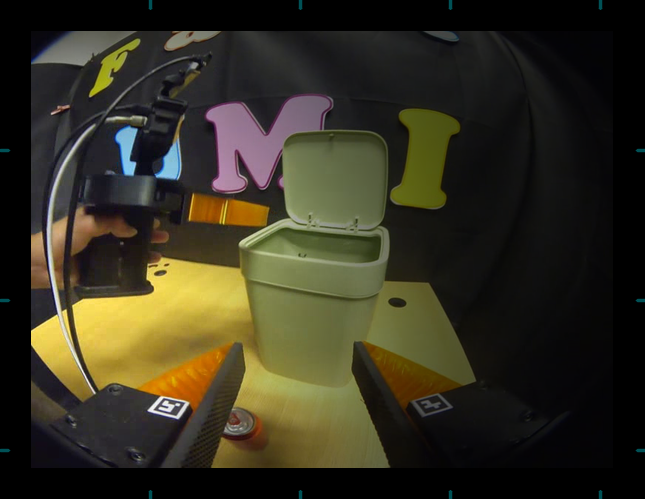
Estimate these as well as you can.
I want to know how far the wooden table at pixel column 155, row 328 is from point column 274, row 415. 39.5 cm
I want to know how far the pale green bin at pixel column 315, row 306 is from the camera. 29.0 cm
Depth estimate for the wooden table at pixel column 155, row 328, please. 46.1 cm
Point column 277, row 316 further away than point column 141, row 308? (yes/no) no
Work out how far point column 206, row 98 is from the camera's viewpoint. 48.3 cm
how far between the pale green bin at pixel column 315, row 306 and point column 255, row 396 23.7 cm
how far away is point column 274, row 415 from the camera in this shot 29.3 cm
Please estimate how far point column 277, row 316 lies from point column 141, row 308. 51.2 cm
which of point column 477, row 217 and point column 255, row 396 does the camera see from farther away point column 477, row 217
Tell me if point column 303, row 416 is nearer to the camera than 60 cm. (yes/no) yes
